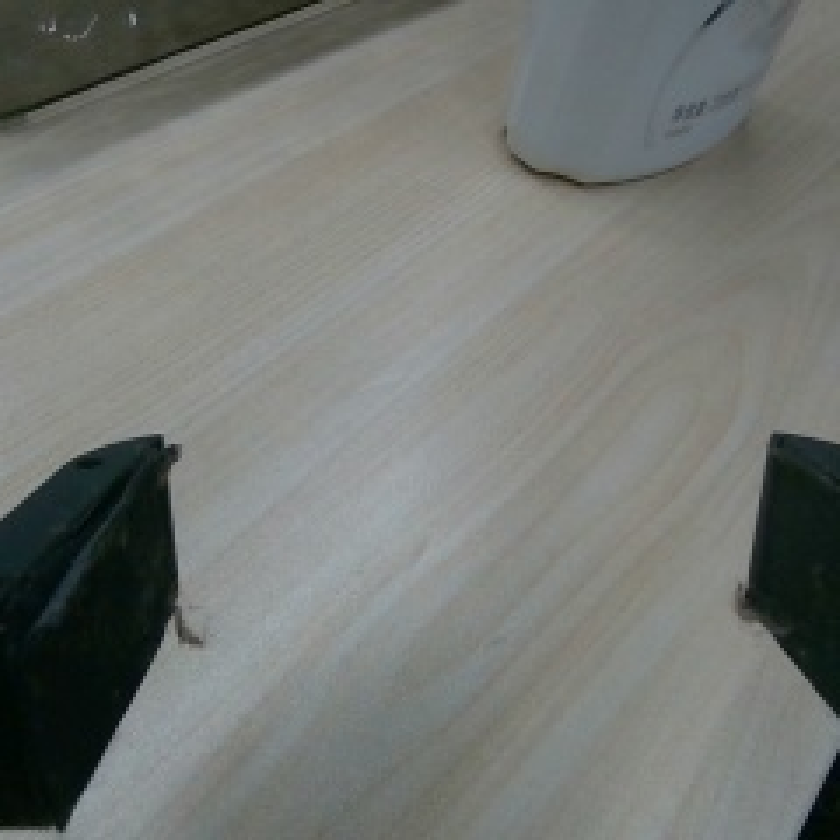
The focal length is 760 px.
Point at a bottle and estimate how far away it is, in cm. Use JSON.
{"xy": [638, 71], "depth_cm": 20.6}
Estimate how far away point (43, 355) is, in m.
0.170
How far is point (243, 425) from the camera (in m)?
0.166
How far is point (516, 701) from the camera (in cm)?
13.7
